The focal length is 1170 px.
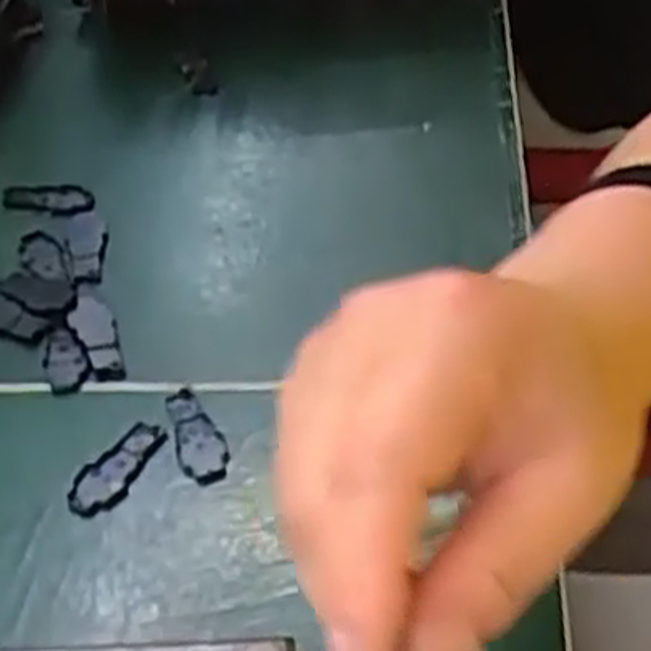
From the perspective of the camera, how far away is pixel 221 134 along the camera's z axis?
20.26 inches

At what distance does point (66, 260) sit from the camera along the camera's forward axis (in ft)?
1.514

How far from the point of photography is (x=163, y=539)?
36.4 cm

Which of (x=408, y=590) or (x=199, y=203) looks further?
(x=199, y=203)

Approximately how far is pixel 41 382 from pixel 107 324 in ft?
0.103

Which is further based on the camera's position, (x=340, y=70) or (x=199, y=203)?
(x=340, y=70)

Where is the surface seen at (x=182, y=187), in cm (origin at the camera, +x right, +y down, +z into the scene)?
(-6.0, -5.8, 49.3)

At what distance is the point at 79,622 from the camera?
34.9cm

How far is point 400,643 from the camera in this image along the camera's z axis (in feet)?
0.709

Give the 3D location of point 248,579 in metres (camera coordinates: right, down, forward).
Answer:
(-0.023, 0.076, 0.351)

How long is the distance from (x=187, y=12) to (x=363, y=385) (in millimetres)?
355

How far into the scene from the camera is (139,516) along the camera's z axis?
1.216ft

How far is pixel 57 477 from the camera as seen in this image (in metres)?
0.382

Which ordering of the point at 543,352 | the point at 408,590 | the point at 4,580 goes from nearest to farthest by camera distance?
the point at 408,590, the point at 543,352, the point at 4,580

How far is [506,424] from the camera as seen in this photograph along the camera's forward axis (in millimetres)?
231

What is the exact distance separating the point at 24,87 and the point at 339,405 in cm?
36.2

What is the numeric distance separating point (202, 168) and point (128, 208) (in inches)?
1.55

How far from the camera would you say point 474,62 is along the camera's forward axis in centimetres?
54.5

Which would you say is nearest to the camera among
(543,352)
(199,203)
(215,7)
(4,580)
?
(543,352)

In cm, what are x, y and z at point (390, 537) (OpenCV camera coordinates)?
(1.2, 3.9, 21.3)

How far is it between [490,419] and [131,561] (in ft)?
0.550

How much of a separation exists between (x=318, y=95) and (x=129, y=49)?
0.292 feet

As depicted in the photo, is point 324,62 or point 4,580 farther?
point 324,62
